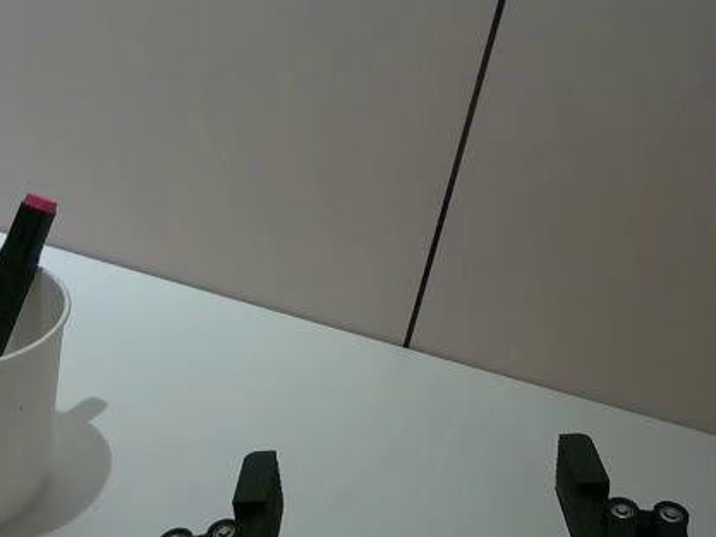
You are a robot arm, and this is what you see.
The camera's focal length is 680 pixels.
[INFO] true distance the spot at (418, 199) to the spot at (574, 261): 11.5 centimeters
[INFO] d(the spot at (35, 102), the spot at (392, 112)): 25.9 centimeters
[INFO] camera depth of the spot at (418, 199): 46.1 centimeters
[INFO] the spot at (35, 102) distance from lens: 49.4 centimeters
